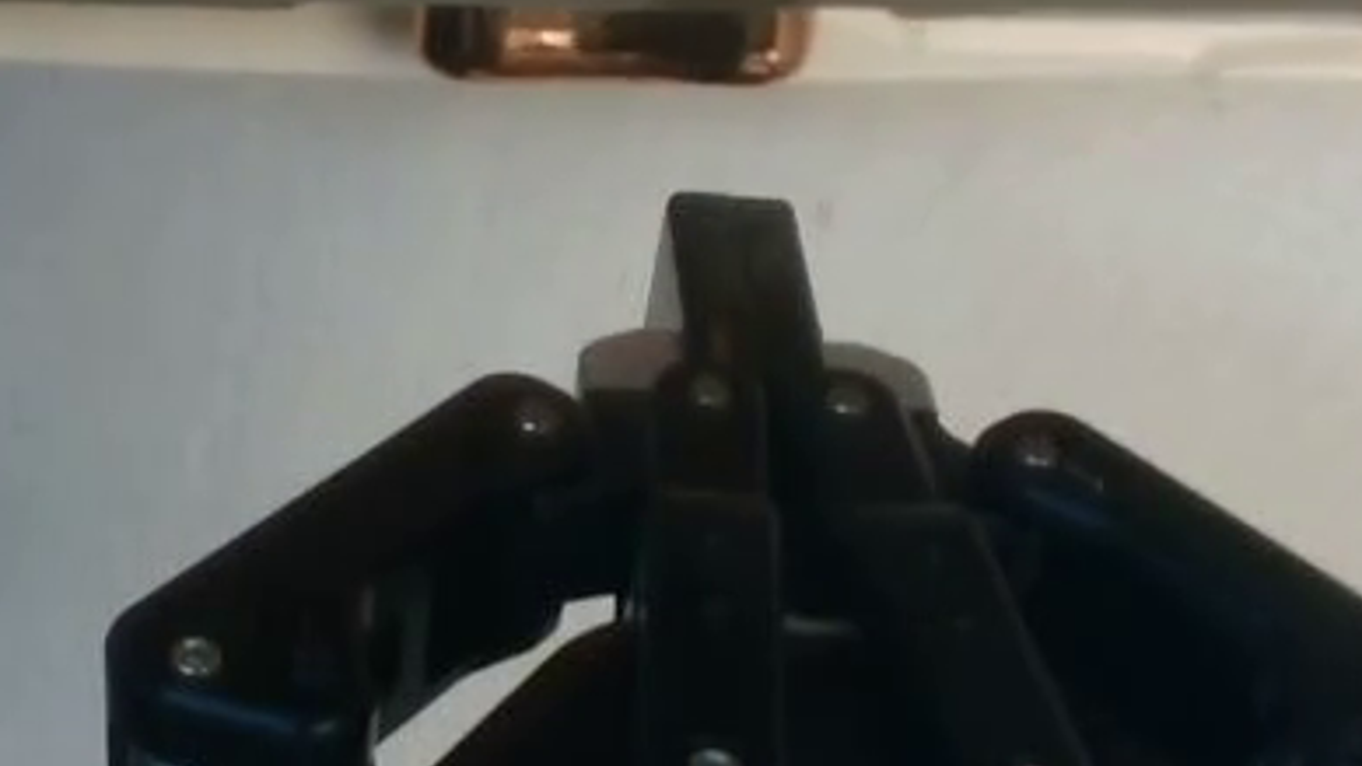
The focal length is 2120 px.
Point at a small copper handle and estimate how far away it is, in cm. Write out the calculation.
Location: (614, 47)
Opposite edges: (421, 47), (807, 47)
Span in pixels = 807 - 421 = 386 px
Physical span: about 6.9 cm
Depth = focal length * physical span / span in pixels = 2120 * 6.9 / 386 = 37.9 cm
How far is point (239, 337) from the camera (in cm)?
42.1
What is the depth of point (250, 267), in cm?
41.4
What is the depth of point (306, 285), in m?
0.417
